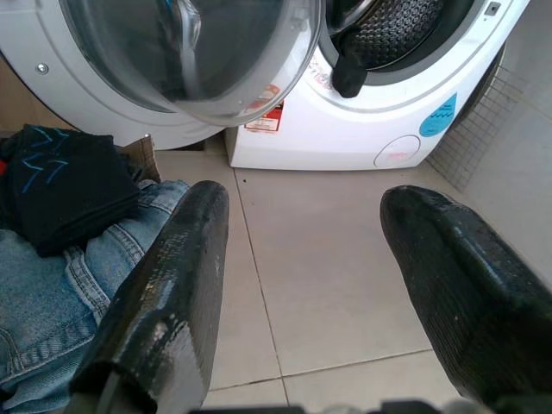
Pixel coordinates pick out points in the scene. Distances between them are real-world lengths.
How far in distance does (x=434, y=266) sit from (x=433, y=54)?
0.78 m

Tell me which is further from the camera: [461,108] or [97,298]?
[461,108]

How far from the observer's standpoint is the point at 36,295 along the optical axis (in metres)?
0.23

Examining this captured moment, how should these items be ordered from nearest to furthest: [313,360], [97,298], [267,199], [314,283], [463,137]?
[97,298], [313,360], [314,283], [267,199], [463,137]

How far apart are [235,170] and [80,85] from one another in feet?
1.62

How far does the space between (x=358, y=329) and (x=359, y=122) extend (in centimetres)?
43.2

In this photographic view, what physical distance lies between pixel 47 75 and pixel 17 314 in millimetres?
251

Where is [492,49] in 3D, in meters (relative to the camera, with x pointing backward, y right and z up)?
(-0.727, 0.452, 0.313)

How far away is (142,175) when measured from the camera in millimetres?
342

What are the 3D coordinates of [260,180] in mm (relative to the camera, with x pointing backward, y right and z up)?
(-851, -40, 46)

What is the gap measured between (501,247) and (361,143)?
0.79 m

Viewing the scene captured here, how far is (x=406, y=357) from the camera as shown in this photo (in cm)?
58.9

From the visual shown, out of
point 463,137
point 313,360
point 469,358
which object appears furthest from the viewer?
point 463,137

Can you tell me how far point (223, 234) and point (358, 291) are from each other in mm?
631

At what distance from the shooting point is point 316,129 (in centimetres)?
76.2

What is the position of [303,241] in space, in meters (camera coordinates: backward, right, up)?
(-0.739, 0.057, -0.090)

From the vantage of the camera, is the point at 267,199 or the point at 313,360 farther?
the point at 267,199

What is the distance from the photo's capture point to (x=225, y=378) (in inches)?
20.18

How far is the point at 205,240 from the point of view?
0.07m

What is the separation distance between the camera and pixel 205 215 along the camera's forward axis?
0.07 metres

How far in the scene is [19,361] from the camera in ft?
0.71

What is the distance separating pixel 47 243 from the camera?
0.25 m

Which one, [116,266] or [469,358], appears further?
[116,266]
